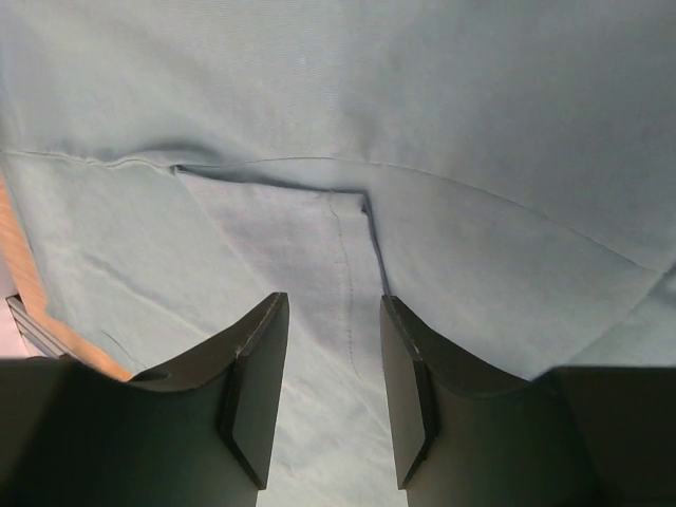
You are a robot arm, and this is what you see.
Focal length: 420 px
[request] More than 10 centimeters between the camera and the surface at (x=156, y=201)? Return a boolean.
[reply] true
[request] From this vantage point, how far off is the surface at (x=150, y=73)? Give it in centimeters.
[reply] 25 centimeters
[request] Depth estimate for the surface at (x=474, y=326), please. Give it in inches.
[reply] 7 inches
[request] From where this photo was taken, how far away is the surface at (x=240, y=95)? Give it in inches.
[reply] 8 inches
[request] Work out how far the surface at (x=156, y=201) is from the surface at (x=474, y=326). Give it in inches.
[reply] 9 inches
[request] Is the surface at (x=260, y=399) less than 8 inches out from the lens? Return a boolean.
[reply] true
